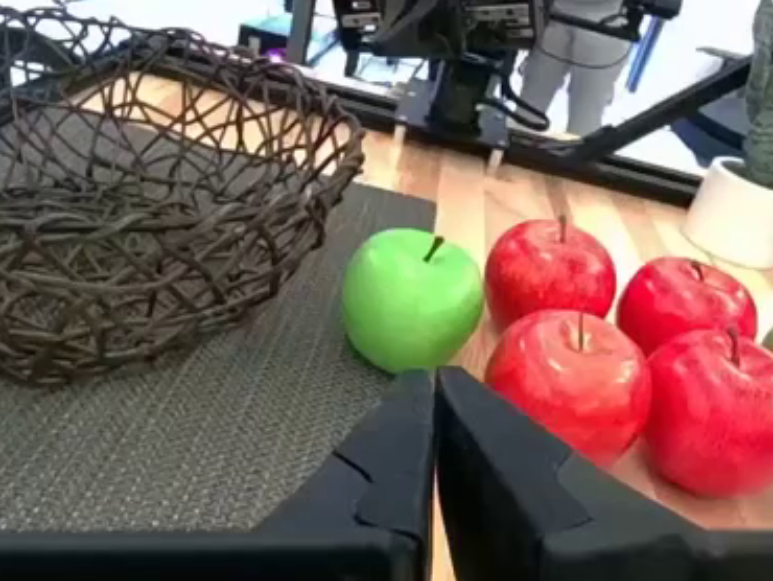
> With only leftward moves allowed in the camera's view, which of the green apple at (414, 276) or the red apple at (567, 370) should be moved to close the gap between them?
The red apple.
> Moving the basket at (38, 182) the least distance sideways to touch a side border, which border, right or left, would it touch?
Left.
